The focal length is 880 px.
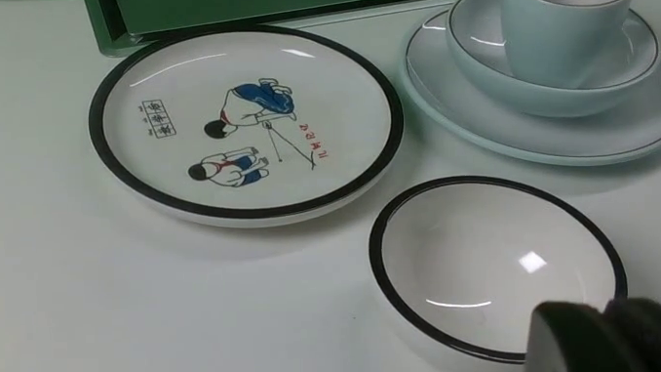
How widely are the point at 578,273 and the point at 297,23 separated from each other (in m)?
0.322

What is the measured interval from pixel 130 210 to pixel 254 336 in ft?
0.390

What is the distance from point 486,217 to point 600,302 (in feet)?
0.229

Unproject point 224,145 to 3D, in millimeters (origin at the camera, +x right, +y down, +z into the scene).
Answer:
(-66, -25, 545)

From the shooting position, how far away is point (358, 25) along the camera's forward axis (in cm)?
68.0

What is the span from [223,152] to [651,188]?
0.852ft

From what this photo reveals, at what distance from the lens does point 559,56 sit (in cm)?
54.0

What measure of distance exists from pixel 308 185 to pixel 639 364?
0.421 m

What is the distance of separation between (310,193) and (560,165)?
6.37 inches

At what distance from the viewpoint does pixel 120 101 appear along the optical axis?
55.9cm

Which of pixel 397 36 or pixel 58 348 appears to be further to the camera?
pixel 397 36

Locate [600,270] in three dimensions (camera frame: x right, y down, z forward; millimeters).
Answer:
(127, 40, 433)

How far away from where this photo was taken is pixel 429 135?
1.896 feet

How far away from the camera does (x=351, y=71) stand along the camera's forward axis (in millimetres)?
586

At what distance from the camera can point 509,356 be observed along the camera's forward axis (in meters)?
0.383

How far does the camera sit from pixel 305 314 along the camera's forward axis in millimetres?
460

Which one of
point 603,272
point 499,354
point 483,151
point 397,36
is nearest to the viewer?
point 499,354

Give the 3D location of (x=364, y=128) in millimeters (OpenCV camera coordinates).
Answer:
(21, -36, 558)

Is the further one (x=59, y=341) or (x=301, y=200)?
(x=301, y=200)

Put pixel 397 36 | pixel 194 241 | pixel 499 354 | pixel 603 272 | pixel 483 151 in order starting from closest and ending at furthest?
pixel 499 354, pixel 603 272, pixel 194 241, pixel 483 151, pixel 397 36

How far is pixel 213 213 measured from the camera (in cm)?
47.7

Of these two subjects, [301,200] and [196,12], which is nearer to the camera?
[301,200]

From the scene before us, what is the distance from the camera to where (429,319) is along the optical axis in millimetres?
440
